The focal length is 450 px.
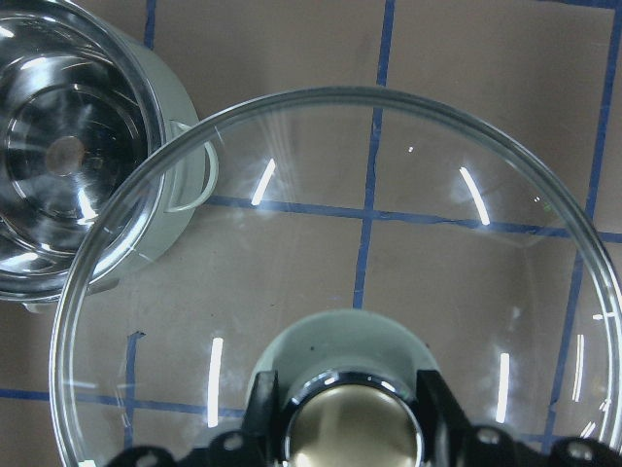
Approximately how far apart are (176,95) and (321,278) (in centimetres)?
23.4

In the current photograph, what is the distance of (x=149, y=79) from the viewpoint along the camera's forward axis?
1.134 feet

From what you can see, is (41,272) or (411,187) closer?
(41,272)

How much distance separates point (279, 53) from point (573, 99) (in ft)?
1.01

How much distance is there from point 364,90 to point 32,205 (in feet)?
1.28

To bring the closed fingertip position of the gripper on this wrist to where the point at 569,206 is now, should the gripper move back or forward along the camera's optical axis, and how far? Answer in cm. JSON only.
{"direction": "forward", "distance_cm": 2.7}

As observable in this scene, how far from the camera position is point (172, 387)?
19.99 inches

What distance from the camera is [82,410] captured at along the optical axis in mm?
195

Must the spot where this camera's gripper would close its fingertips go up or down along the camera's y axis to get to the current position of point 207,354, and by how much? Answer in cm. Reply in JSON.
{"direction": "down", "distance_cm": 7.7}

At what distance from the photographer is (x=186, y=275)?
49.2 centimetres

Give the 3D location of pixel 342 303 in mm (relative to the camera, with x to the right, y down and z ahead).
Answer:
(32, 76, 496)

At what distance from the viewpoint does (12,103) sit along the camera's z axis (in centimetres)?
42.5

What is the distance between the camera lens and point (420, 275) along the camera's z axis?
492mm

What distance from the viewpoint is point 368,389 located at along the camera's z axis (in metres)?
0.14

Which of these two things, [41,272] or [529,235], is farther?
[529,235]

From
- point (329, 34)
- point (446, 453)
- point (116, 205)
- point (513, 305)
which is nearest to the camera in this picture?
point (446, 453)

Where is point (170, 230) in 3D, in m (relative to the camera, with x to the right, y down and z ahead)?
(-0.133, -0.003, 0.421)

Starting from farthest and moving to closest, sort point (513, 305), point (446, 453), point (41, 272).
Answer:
point (513, 305) > point (41, 272) > point (446, 453)

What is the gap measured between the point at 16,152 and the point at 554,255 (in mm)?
559

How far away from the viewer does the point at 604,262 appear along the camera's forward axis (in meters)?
0.18

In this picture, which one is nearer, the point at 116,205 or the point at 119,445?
the point at 116,205

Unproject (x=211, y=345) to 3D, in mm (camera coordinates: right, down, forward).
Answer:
(-113, 125, 502)

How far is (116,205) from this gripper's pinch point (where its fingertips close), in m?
0.12

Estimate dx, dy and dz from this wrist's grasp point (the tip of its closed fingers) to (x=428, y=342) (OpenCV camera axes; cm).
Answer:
(11.5, 6.3, 34.0)

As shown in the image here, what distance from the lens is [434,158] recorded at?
1.524ft

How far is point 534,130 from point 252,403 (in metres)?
0.45

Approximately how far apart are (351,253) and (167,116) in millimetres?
233
